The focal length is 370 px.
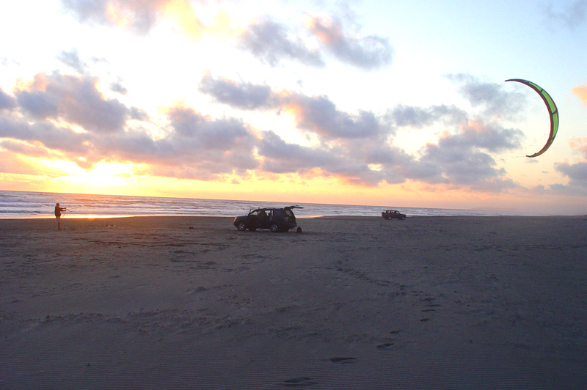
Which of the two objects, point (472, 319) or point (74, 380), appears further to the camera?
point (472, 319)

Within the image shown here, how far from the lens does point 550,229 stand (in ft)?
84.7

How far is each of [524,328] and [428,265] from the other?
17.1ft

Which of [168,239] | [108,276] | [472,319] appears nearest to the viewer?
[472,319]

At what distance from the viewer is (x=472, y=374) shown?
399 cm

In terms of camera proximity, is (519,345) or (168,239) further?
(168,239)

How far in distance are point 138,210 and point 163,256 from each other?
4571cm

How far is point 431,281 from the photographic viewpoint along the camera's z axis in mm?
8445

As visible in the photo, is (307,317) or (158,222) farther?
(158,222)

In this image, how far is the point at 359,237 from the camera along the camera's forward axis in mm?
19688

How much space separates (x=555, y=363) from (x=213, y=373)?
383 centimetres

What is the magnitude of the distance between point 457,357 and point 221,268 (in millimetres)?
6606

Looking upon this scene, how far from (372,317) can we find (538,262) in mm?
7904

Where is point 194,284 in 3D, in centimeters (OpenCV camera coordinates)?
(-209, 189, 792)

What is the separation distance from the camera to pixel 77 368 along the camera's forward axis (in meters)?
4.06

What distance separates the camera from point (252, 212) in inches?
902

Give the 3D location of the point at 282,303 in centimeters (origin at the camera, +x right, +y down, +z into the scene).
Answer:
(-19, 191, 657)

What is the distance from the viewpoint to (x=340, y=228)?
27.1 meters

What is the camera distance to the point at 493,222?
1622 inches

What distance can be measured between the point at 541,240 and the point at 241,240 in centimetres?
1432

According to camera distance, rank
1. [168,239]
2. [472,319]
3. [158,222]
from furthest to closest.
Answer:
[158,222], [168,239], [472,319]

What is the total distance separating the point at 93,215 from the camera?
39312 millimetres

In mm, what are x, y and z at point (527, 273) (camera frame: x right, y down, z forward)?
(5884, 1986, 9414)
